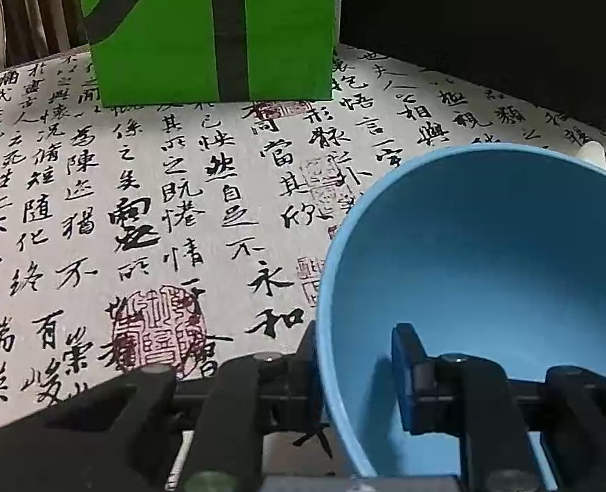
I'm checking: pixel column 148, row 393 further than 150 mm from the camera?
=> No.
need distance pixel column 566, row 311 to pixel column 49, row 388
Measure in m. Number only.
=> 0.223
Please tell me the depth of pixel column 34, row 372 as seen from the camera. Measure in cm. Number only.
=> 21.1
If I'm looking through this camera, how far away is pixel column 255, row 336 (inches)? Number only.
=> 8.9
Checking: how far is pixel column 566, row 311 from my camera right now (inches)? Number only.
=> 7.4
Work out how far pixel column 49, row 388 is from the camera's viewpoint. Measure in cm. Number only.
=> 20.6
